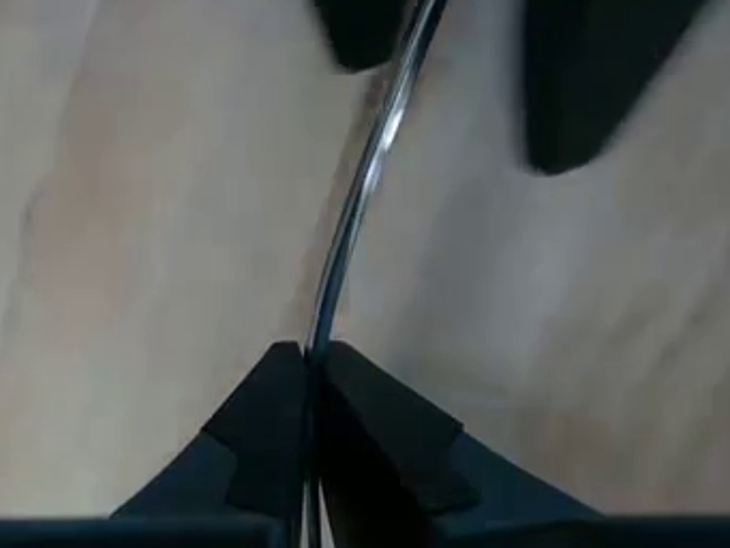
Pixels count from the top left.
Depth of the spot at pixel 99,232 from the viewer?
approx. 6.2 inches
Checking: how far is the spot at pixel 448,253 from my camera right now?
approx. 4.6 inches
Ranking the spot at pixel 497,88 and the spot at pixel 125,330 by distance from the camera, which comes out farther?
the spot at pixel 125,330
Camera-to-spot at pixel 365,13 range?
approx. 4.3 inches
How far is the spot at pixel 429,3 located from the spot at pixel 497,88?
approx. 0.8 inches
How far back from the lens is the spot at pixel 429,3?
approx. 4.8 inches
